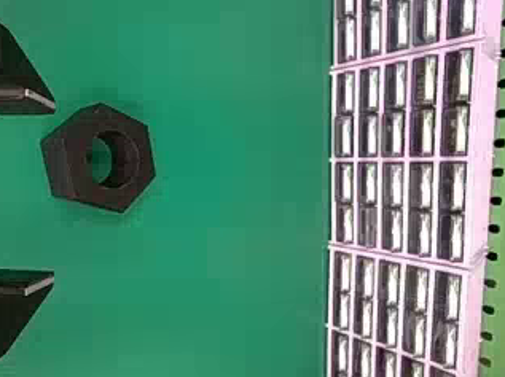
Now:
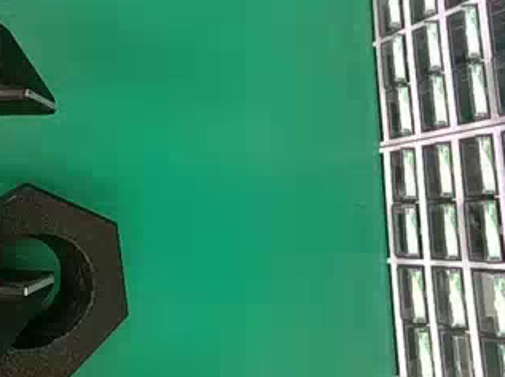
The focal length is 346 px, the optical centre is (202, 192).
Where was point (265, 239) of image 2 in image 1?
[235, 140]
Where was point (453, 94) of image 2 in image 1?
[385, 27]
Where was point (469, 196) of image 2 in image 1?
[387, 109]
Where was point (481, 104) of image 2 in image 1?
[403, 36]
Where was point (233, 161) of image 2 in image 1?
[212, 85]
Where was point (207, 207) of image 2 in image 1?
[195, 118]
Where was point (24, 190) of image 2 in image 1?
[101, 106]
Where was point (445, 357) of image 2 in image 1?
[360, 223]
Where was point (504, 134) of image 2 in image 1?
[414, 61]
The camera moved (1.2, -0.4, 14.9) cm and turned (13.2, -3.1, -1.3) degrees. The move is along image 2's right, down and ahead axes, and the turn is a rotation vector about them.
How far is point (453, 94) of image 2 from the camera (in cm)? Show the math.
Same point in image 1: (385, 27)
Lens distortion: small
With the camera's turn undone = (385, 27) rotated by (-13.2, 3.1, 1.3) degrees = (397, 117)
Shift in x = 397 - 453 = -56 px
Pixels from centre = 397 - 202 = 195 px
Depth = (focal length * move right - pixels from centre * move ahead) / shift = (346 * 1.2 - 195 * 14.9) / (-56) = (415.2 - 2905.5) / (-56) = -2490.3 / (-56) = 44.5 cm
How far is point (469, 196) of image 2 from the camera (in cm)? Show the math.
Same point in image 1: (387, 109)
Lens distortion: small
With the camera's turn undone = (387, 109) rotated by (-13.2, 3.1, 1.3) degrees = (407, 193)
Shift in x = 407 - 469 = -62 px
Pixels from centre = 407 - 202 = 205 px
Depth = (focal length * move right - pixels from centre * move ahead) / shift = (346 * 1.2 - 205 * 14.9) / (-62) = (415.2 - 3054.5) / (-62) = -2639.3 / (-62) = 42.6 cm
